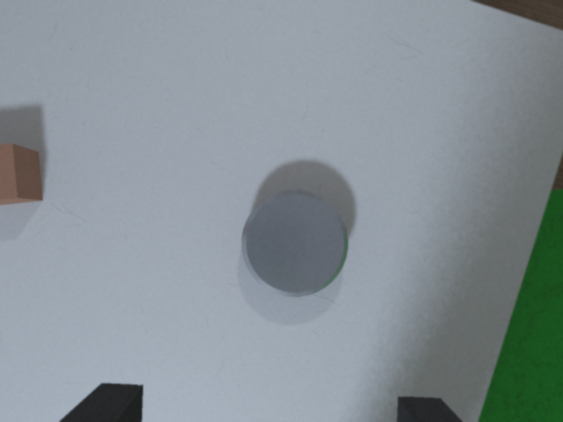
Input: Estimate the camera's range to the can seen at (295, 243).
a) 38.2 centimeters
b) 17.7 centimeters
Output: a
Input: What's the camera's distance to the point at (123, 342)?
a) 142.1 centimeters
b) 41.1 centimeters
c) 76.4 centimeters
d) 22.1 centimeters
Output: b
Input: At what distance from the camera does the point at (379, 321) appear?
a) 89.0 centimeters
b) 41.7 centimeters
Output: b
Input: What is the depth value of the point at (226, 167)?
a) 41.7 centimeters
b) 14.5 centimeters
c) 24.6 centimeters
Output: a
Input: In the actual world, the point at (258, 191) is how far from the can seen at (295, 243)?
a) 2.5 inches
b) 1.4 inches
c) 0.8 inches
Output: a
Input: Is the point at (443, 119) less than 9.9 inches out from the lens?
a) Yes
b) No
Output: b
